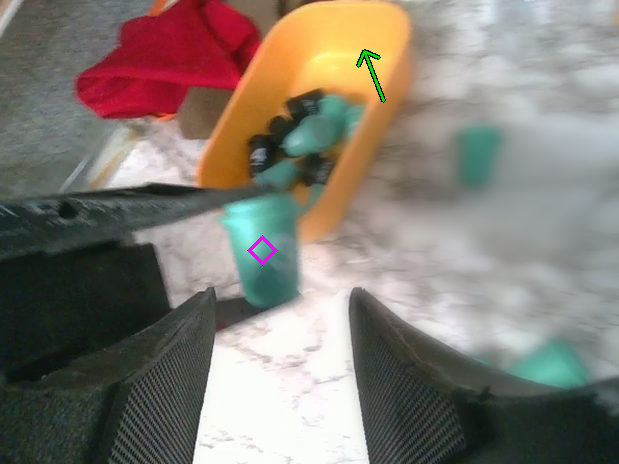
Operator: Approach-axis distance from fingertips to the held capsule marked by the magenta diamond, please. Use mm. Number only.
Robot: 32
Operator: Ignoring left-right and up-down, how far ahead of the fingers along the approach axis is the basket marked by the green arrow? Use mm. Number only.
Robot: 363
